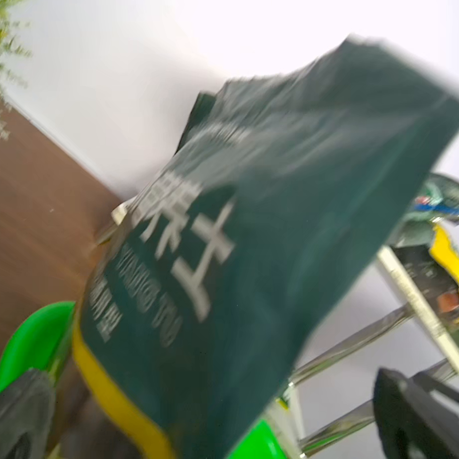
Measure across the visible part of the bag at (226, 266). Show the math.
Physical span ≈ 14.9 cm
Endpoints: (117, 425), (379, 46)
Span in the image = √((379 − 117)² + (425 − 46)²) = 461 px
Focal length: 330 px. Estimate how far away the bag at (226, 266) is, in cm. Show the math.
Depth = focal length × physical span ÷ span in the image = 330 × 14.9 ÷ 461 = 10.7 cm
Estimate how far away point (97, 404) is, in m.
0.12
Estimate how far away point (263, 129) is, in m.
0.14
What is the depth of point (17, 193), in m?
0.43
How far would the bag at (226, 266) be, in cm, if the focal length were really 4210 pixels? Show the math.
Depth = focal length × physical span ÷ span in the image = 4210 × 14.9 ÷ 461 = 136.1 cm
